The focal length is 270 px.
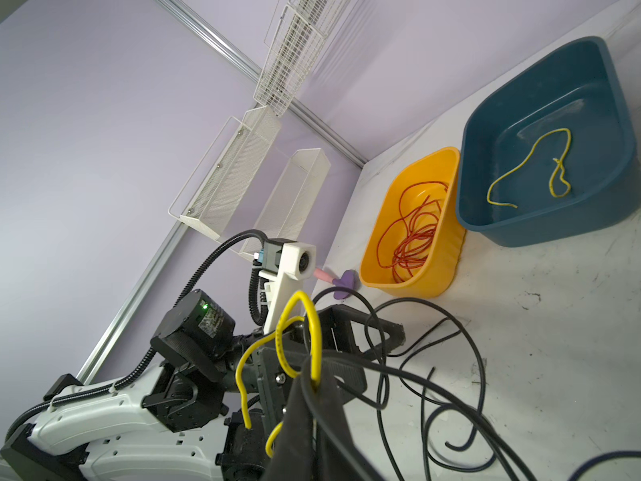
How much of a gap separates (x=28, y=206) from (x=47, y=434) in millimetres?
470

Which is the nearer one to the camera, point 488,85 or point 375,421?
point 375,421

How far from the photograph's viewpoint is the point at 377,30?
0.587 m

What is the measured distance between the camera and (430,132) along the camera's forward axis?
0.659 m

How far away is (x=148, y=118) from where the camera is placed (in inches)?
26.48

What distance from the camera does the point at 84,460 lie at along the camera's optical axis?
35.8cm

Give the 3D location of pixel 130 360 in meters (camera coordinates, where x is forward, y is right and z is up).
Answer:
(0.613, -0.436, -0.257)

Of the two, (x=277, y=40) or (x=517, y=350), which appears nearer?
(x=517, y=350)

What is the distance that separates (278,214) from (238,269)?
0.602 feet

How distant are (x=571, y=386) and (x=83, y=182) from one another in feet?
2.880

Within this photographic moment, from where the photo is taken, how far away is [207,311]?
266mm

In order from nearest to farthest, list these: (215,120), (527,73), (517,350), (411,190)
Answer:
(517,350), (527,73), (411,190), (215,120)

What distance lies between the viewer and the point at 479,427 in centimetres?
27.5

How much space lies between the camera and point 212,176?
71.5 centimetres

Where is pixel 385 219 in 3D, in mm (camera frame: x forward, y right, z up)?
(539, 127, 39)

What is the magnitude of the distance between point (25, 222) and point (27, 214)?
16mm

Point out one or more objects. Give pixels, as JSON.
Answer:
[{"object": "yellow cable", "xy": [315, 333]}]

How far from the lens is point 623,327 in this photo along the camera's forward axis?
0.236 m
